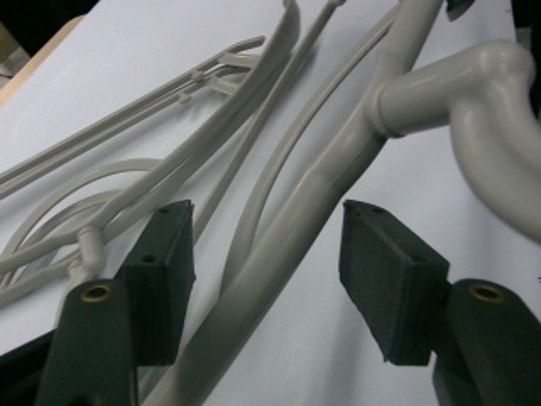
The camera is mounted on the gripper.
> Tell me the distance between the camera and the spot at (232, 144). Use cm.
26.0 cm
> From where this photo was taken, how far away is the spot at (153, 197)? Use cm.
23.2 cm
> The spot at (433, 325) and the spot at (0, 97): how much farther off is the second one? Use cm.
39.0 cm
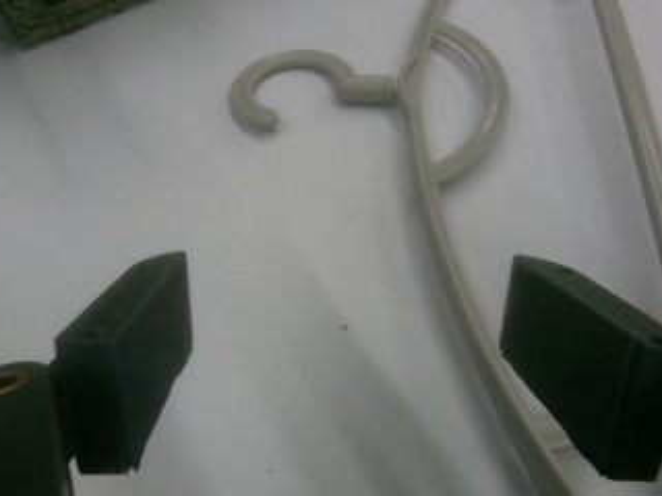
> Tell me the distance between the camera and the spot at (420, 315). Use cm.
16.8 cm
> From where this photo was taken, how far away is the spot at (547, 327)? Use cm.
8.7 cm
> The spot at (162, 344) and the spot at (92, 77): how much farther off is the second one? Use cm.
16.0 cm
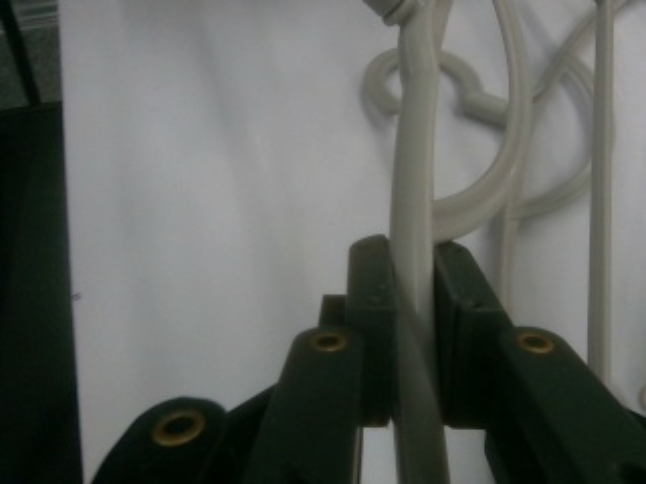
> Tell me the distance between the camera and the spot at (608, 79). Use cm.
24.1 cm
> From where this photo was taken, how far away is the bar near (412, 212)? Use cm.
9.0 cm
> The spot at (194, 370) and the spot at (5, 380): how much farther off is the second one? Use cm.
6.8 cm
